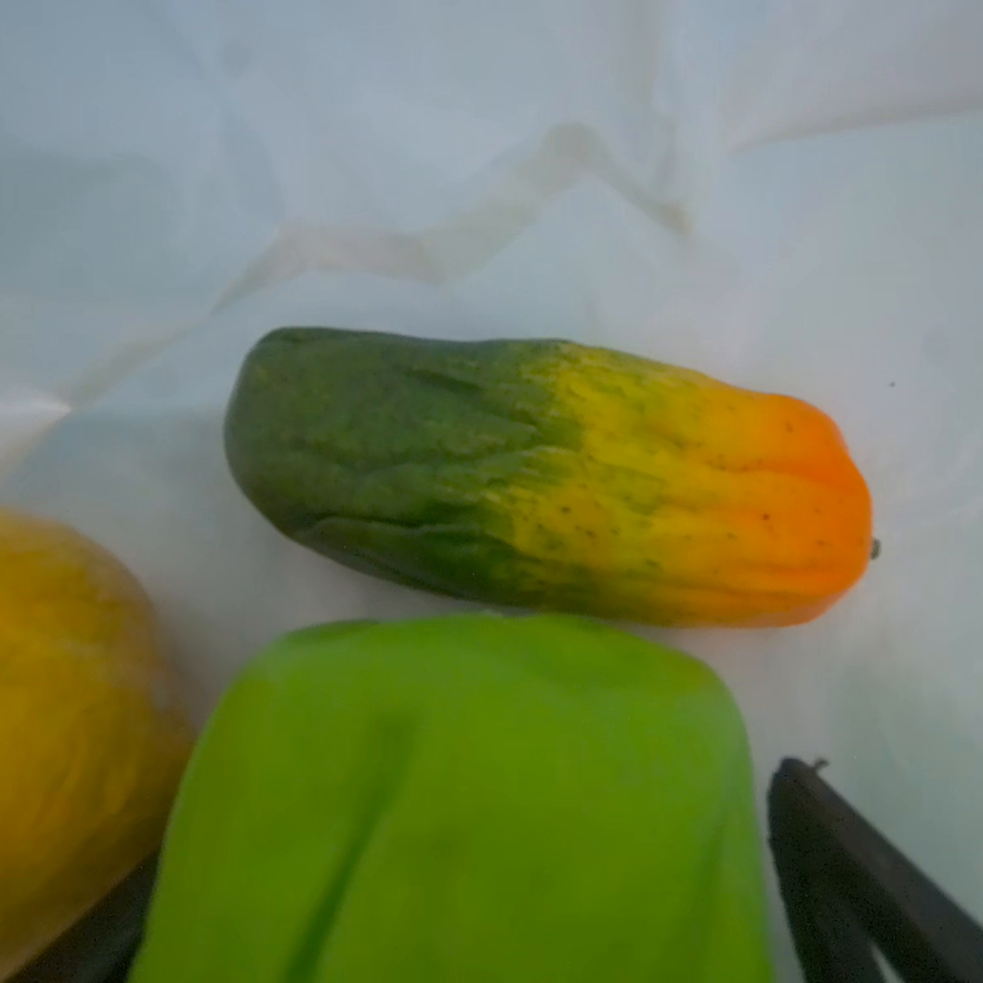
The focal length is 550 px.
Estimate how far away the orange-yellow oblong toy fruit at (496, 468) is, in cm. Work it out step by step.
Physical size ≈ 12.1 cm
Edge pixels: (225, 435), (870, 515)
Size in pixels = √((870 − 225)² + (515 − 435)²) = 650 px
Depth = focal length × physical size ÷ size in pixels = 550 × 12.1 ÷ 650 = 10.2 cm
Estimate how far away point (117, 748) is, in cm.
7.3
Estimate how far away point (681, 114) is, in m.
0.203
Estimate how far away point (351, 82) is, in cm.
21.0
